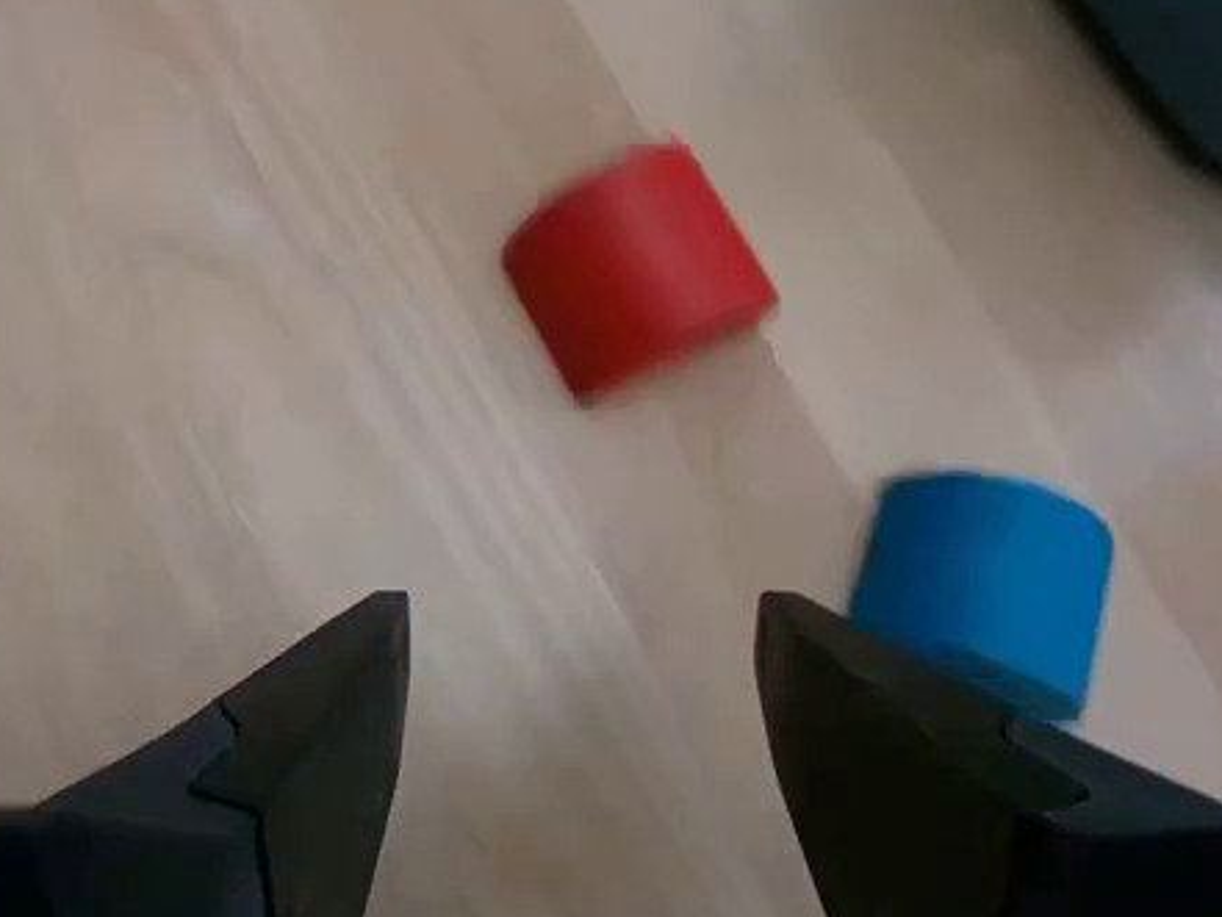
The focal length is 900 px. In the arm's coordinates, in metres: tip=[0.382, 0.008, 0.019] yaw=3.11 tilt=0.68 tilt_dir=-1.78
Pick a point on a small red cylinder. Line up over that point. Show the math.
Small red cylinder: at (638, 267)
Going straight down, the gripper lands at: (542, 644)
Gap right in the image ≈ 0.011 m
Gap up in the image ≈ 0.053 m
Image right, in the arm's axes = (cos(yaw), sin(yaw)) = (cos(3.11), sin(3.11)) = (-1.000, 0.032)
Image up, in the arm's axes = (-sin(yaw), cos(yaw)) = (-0.032, -1.000)
Move = gap right * image right + gap up * image up = 0.011 * (-1.000, 0.032) + 0.053 * (-0.032, -1.000) = (-0.013, -0.053) m
Goal = tip + move = (0.382, 0.008) + (-0.013, -0.053) = (0.369, -0.045) m
Distance to move = sqrt((-0.013)^2 + (-0.053)^2) = 0.055 m
Lined up before the move (within 0.02 m)? 0.055 >= 0.02, so no
